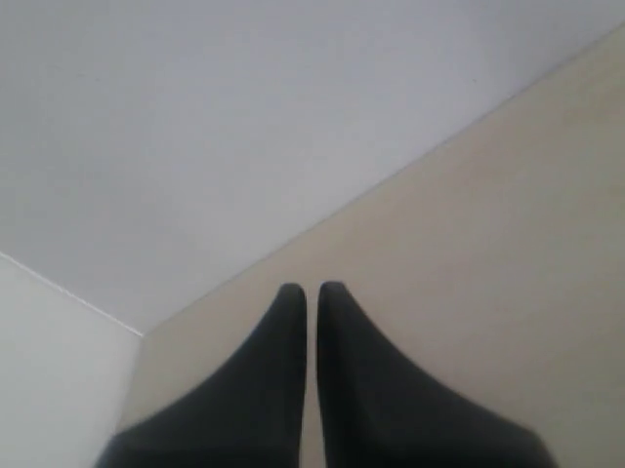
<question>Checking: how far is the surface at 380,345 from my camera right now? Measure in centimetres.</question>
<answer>8.6</answer>
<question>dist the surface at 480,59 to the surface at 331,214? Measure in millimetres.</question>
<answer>261</answer>
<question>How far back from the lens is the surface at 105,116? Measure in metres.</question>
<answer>0.529</answer>
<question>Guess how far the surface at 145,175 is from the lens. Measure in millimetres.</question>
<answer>584</answer>
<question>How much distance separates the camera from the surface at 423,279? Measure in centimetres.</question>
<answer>47.2</answer>
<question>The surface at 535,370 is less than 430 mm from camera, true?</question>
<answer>Yes.</answer>
